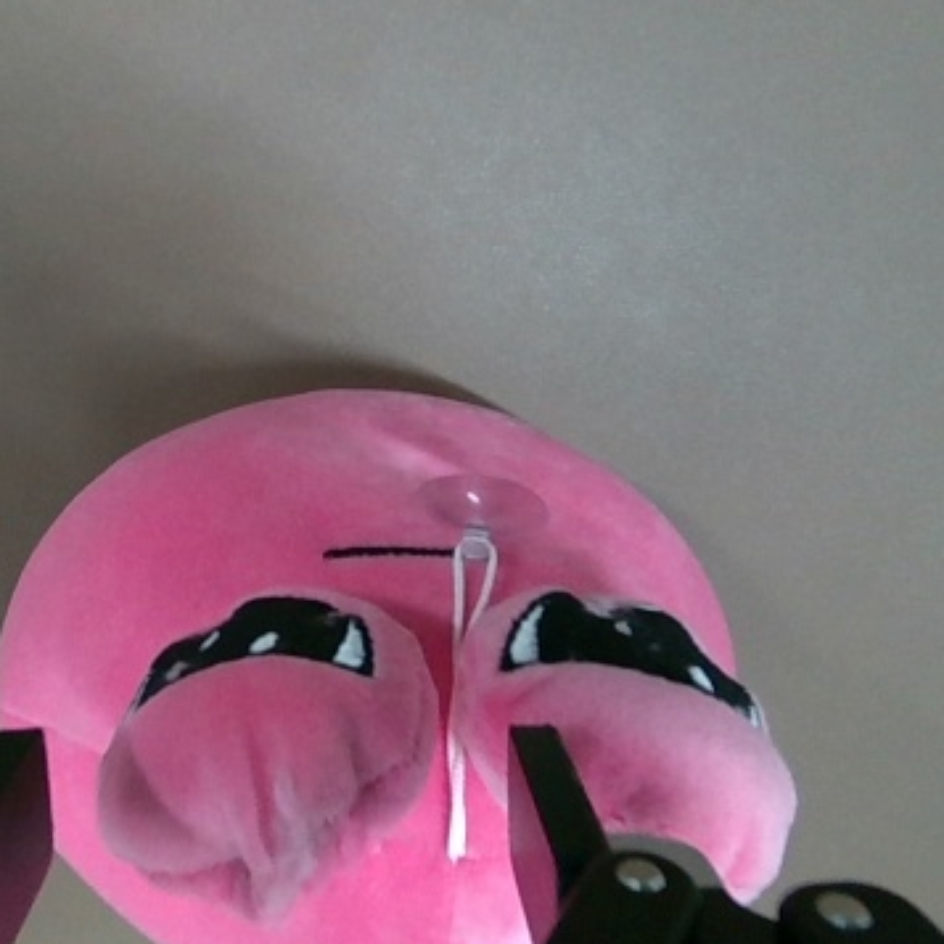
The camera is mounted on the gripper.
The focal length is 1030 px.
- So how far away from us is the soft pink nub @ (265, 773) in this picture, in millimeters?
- Estimated at 141mm.
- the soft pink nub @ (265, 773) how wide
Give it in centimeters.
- Maybe 4.6cm.
